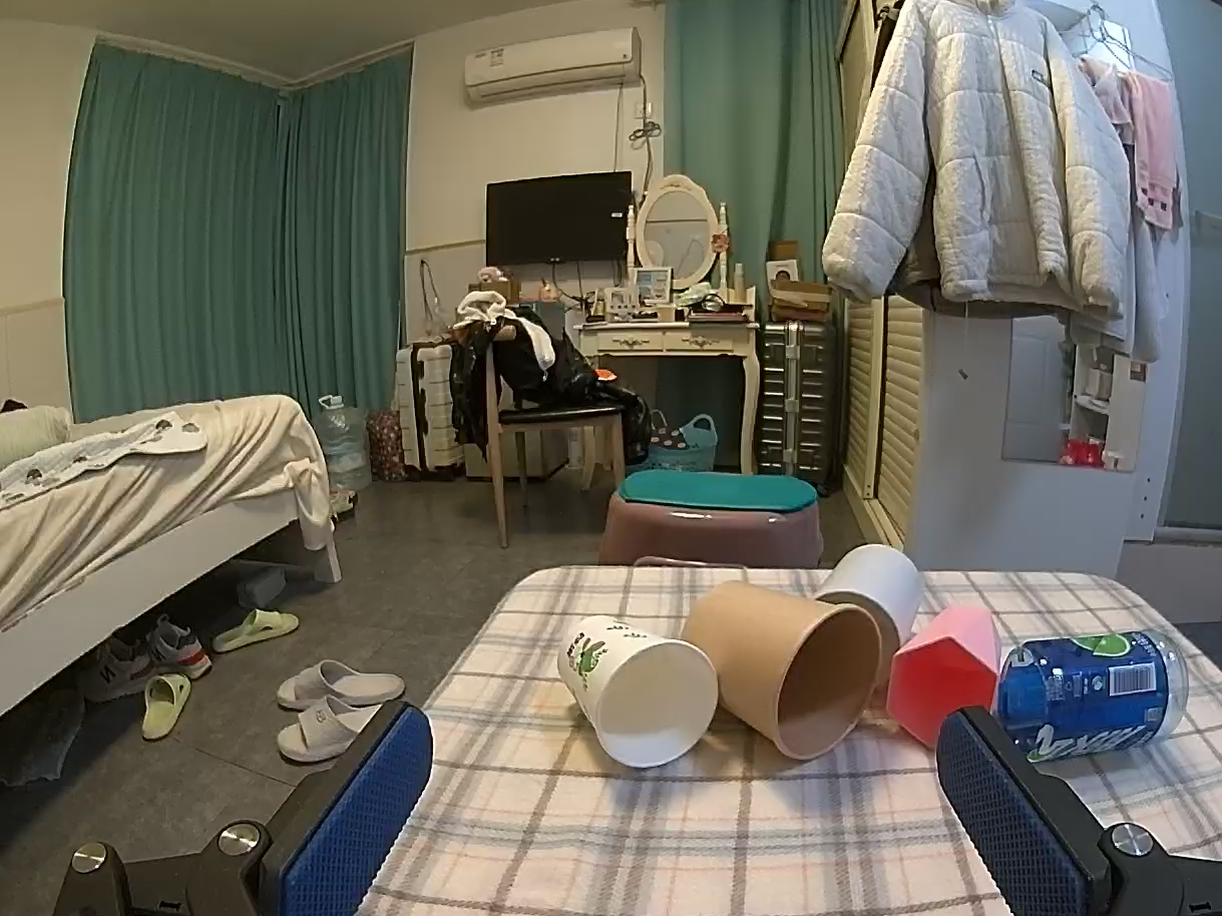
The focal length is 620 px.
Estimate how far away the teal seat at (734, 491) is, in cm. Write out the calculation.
True size ~ 30.8 cm
Edge pixels: (621, 486), (817, 496)
Size in the image = sqrt((817 - 621)**2 + (496 - 486)**2) = 196 px
Depth = focal length * true size / size in the image = 620 * 30.8 / 196 = 97.4 cm
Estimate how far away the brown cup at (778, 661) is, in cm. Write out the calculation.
True size ~ 7.3 cm
Edge pixels: (763, 734), (792, 595)
Size in the image = sqrt((792 - 763)**2 + (734 - 595)**2) = 142 px
Depth = focal length * true size / size in the image = 620 * 7.3 / 142 = 31.9 cm
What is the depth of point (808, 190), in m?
2.456
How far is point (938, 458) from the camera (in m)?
1.279
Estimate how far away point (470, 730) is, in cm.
33.5
